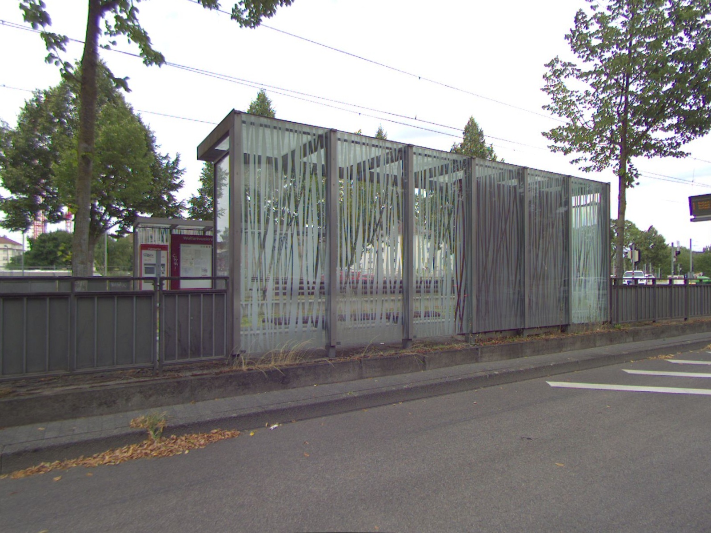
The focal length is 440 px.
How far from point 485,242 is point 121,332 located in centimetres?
524

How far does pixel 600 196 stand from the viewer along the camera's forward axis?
860cm

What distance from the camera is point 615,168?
9.58 metres

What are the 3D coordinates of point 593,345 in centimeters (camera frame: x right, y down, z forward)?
(417, 133, 777)

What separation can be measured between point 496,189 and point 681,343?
5.02 meters

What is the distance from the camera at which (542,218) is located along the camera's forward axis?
7710 millimetres

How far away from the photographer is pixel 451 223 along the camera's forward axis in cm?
668

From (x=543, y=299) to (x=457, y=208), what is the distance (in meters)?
2.35

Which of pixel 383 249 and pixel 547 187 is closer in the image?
pixel 383 249

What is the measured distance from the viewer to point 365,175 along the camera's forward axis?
24.9ft

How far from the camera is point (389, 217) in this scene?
5.85 m

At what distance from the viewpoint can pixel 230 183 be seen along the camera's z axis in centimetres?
469

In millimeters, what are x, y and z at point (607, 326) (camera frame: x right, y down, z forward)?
(4776, 1095, 8418)

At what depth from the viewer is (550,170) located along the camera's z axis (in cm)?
767

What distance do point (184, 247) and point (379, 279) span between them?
1205cm

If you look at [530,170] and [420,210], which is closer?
[530,170]

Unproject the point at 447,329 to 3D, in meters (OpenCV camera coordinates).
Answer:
(1.52, 1.01, 7.29)

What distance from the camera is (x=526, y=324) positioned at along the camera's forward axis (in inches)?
297

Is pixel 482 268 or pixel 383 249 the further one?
pixel 482 268

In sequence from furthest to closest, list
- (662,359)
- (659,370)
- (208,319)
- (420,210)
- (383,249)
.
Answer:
1. (420,210)
2. (662,359)
3. (659,370)
4. (383,249)
5. (208,319)

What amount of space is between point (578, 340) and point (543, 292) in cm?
102

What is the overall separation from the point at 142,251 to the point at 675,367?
14.8 meters

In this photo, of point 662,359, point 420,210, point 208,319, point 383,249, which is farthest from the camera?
point 420,210
